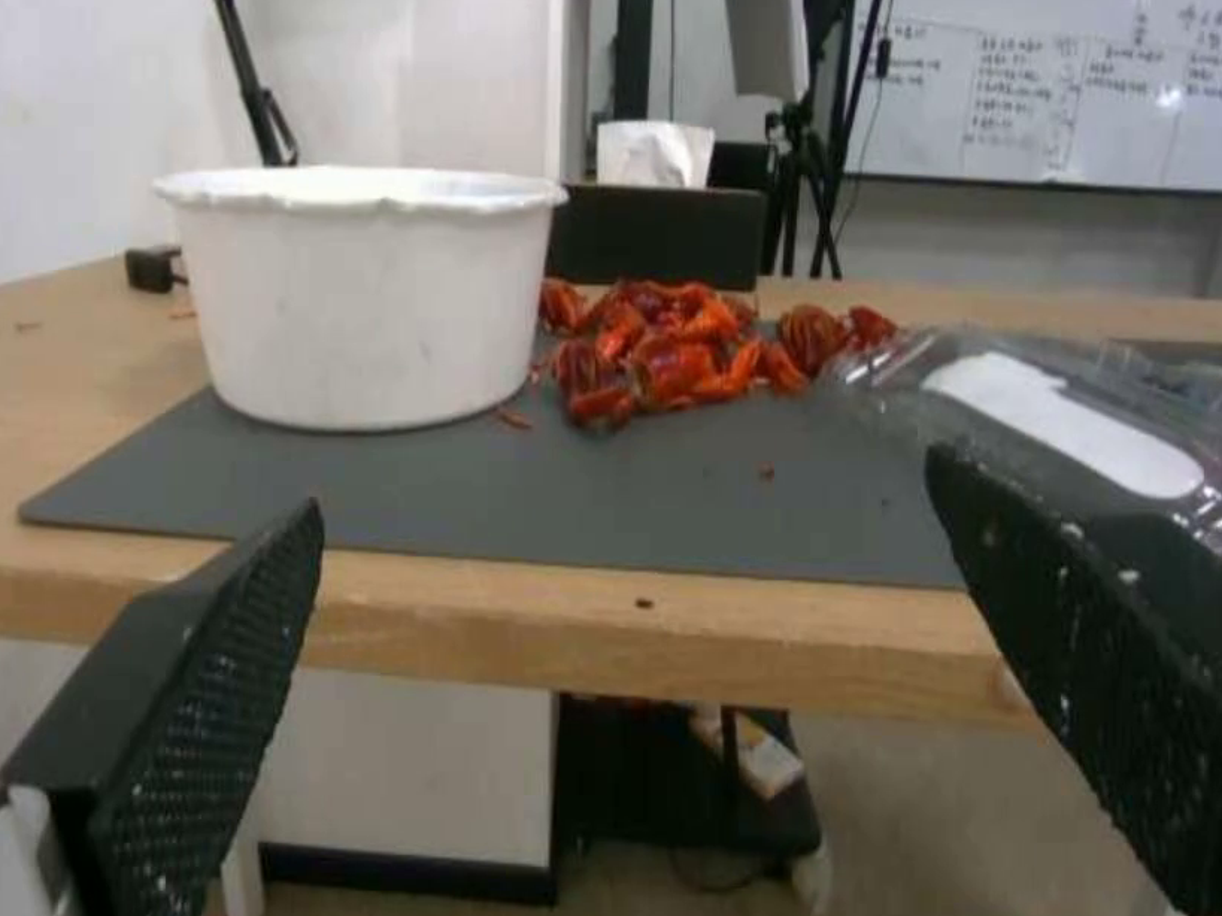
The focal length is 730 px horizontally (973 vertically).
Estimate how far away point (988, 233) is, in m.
2.734
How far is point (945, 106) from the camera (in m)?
2.422
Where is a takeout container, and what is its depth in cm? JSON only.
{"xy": [363, 296], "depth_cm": 34.5}
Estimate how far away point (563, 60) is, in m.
0.813
